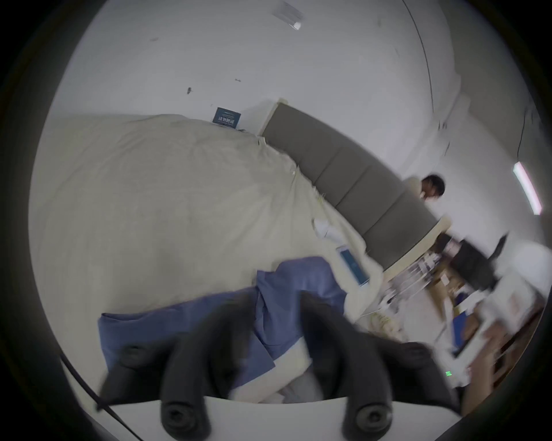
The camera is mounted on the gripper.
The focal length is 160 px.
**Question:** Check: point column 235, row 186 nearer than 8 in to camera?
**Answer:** Nope

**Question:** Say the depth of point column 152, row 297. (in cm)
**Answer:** About 18.0 cm

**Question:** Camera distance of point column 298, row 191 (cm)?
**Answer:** About 62.3 cm

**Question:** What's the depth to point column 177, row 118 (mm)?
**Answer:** About 672 mm

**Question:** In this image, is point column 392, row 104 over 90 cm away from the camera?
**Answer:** Yep

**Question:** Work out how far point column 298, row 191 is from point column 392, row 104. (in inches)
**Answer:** About 89.8 in

